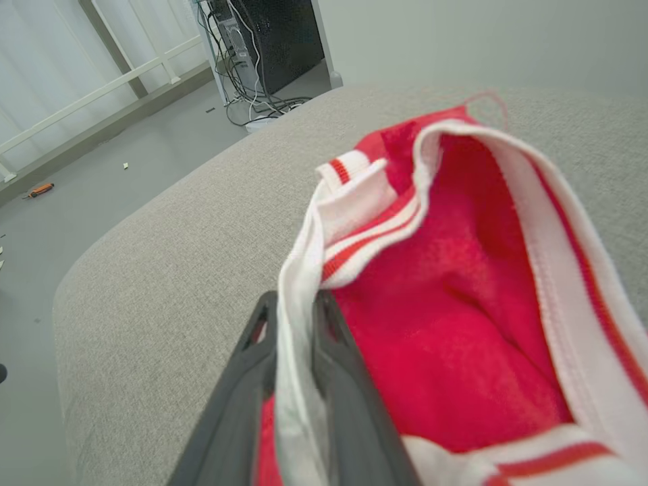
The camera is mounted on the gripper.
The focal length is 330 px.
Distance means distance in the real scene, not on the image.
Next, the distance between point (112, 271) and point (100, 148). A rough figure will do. around 182cm
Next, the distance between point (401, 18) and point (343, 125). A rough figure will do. around 48cm
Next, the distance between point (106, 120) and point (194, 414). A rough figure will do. around 202cm
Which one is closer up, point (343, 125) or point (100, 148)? point (343, 125)
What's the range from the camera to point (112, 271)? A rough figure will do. around 30cm
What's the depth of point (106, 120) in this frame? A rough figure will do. around 170cm
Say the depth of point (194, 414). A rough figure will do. around 16cm
